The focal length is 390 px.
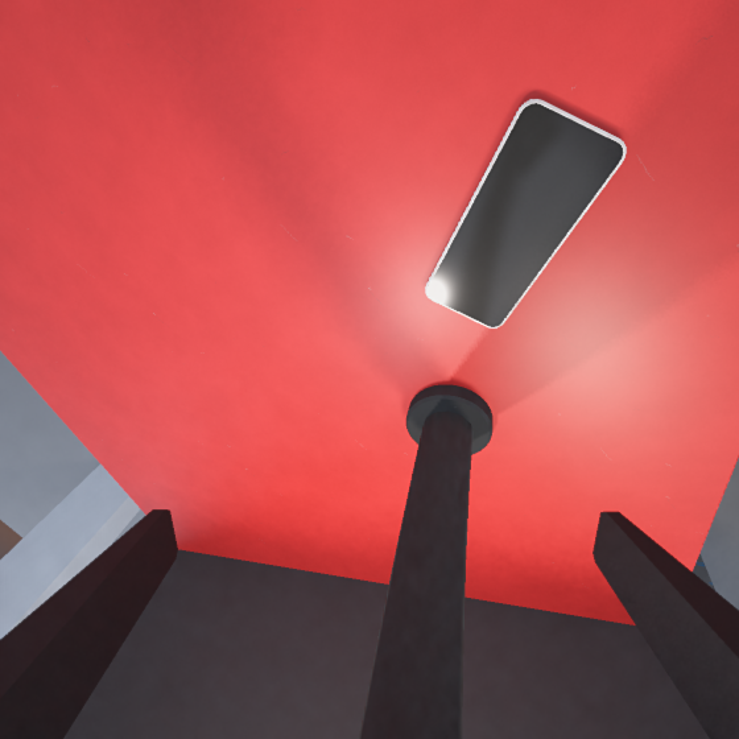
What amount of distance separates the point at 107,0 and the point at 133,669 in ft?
2.96

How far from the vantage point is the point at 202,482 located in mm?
651

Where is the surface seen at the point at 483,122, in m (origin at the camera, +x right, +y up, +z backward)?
(0.076, 0.165, -0.259)

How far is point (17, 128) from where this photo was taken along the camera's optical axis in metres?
0.35

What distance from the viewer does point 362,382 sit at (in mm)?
423

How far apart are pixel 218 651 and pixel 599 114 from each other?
0.87 metres

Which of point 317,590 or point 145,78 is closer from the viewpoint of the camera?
point 145,78

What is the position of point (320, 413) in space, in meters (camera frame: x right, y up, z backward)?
(-0.060, -0.054, -0.472)

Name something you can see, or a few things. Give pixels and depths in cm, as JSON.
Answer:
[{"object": "phone", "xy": [523, 211], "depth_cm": 27.6}]

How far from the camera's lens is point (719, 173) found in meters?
0.24

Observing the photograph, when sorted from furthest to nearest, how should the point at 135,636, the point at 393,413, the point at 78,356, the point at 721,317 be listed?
the point at 135,636 → the point at 78,356 → the point at 393,413 → the point at 721,317

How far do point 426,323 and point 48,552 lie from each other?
227.0 cm

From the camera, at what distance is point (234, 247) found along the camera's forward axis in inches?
14.44

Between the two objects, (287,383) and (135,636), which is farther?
(135,636)

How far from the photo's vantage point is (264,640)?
659 millimetres

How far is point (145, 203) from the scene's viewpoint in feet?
1.20

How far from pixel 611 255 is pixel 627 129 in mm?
80

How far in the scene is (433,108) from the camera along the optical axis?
26.2cm
